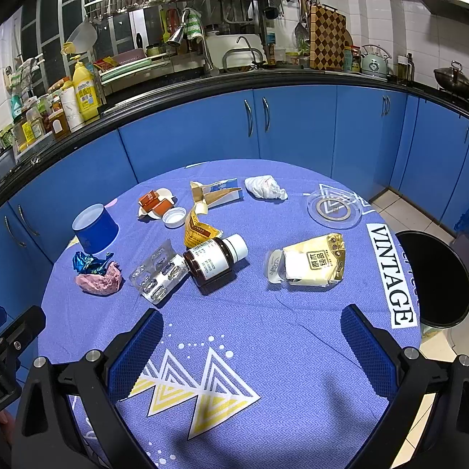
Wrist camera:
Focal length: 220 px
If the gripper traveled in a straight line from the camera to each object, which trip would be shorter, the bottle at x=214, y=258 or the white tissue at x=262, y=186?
the bottle
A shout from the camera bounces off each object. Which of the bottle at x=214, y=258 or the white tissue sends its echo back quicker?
the bottle
